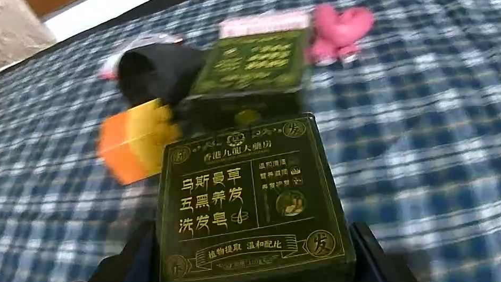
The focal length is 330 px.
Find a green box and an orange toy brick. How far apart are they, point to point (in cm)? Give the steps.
Green box: at (252, 228), depth ≈ 10.0 cm
Orange toy brick: at (133, 137), depth ≈ 17.4 cm
Offset in the image plane ≈ 7.2 cm
Depth offset = 17.4 − 10.0 = 7.4 cm
Total distance = √(offset in the image plane² + depth offset²) = √(7.2² + 7.4²) = 10.3 cm
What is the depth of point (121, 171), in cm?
18.6
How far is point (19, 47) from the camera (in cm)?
48.0
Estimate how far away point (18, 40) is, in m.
0.467
